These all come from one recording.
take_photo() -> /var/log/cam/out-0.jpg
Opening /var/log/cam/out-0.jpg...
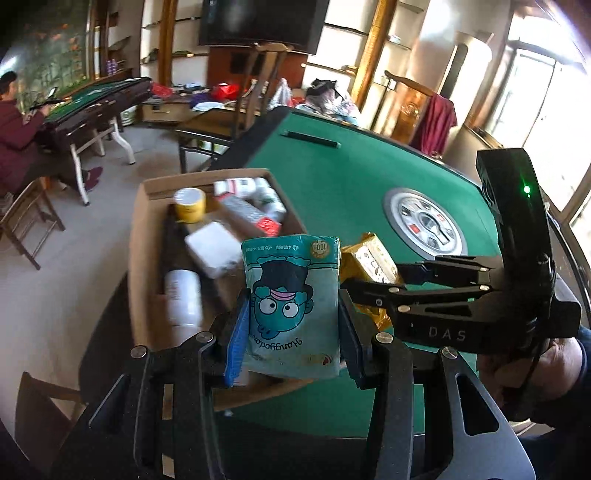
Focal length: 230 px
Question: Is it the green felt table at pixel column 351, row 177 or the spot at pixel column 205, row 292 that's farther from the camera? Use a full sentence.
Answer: In this photo, of the green felt table at pixel column 351, row 177 and the spot at pixel column 205, row 292, the more distant one is the green felt table at pixel column 351, row 177.

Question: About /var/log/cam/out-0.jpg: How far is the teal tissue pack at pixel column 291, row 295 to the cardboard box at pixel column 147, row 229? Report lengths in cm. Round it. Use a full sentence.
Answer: Taking depth into account, the teal tissue pack at pixel column 291, row 295 and the cardboard box at pixel column 147, row 229 are 25 centimeters apart.

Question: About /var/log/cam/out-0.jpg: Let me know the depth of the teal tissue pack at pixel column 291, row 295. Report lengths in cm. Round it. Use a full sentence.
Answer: The estimated depth of the teal tissue pack at pixel column 291, row 295 from the camera is 11 centimeters.

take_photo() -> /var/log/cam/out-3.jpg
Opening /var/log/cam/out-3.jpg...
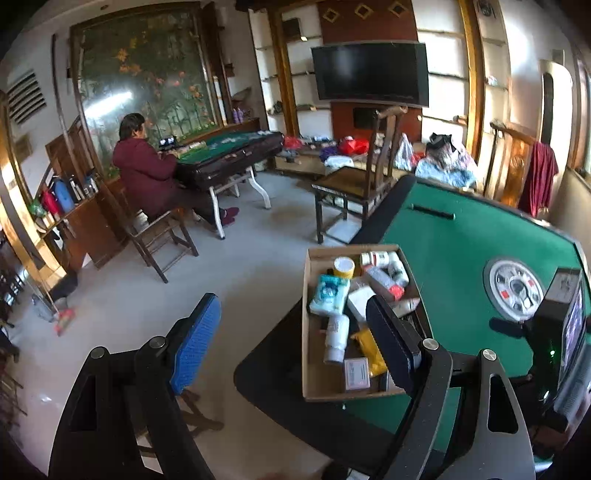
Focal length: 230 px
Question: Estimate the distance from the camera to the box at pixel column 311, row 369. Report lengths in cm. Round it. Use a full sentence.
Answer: The box at pixel column 311, row 369 has a depth from the camera of 30 centimeters.

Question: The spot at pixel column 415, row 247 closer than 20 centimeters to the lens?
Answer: No

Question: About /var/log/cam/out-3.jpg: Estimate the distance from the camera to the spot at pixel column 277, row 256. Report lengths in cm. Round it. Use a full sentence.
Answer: The distance from the camera to the spot at pixel column 277, row 256 is 167 centimeters.

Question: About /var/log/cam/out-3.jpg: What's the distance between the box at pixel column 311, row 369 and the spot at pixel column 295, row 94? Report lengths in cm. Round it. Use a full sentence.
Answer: As the crow flies, the box at pixel column 311, row 369 to the spot at pixel column 295, row 94 is 307 centimeters.

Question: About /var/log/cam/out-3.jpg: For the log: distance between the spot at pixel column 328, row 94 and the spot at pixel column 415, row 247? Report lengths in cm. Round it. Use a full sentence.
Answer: The real-world distance between the spot at pixel column 328, row 94 and the spot at pixel column 415, row 247 is approximately 240 centimeters.

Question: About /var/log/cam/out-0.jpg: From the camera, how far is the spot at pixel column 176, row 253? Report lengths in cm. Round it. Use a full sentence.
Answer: In camera coordinates, the spot at pixel column 176, row 253 has a depth of 24 centimeters.

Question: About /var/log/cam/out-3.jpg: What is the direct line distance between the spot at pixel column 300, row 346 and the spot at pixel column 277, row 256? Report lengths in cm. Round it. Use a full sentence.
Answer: The spot at pixel column 300, row 346 and the spot at pixel column 277, row 256 are 133 centimeters apart.

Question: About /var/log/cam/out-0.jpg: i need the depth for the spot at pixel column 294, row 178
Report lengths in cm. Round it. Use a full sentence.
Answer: The distance between the lens and the spot at pixel column 294, row 178 is 43 centimeters.

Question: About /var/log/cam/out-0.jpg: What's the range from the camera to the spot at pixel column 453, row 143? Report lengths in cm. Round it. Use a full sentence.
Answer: The distance from the camera to the spot at pixel column 453, row 143 is 161 centimeters.

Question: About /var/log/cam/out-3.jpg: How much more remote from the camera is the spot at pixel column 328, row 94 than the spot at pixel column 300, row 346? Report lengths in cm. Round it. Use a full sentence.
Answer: Compared with the spot at pixel column 300, row 346, the spot at pixel column 328, row 94 is farther from the lens by 183 centimeters.

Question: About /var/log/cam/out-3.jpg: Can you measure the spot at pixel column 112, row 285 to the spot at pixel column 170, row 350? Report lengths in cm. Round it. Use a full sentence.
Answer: The distance separating the spot at pixel column 112, row 285 and the spot at pixel column 170, row 350 is roughly 232 centimeters.

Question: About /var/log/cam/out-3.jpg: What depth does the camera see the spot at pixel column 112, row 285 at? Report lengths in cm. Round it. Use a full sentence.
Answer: The camera sees the spot at pixel column 112, row 285 at a depth of 163 centimeters.

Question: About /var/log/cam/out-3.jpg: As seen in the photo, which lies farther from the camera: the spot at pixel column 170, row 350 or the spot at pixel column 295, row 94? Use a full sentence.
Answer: Between the spot at pixel column 170, row 350 and the spot at pixel column 295, row 94, the greater distance from the camera belongs to the spot at pixel column 295, row 94.

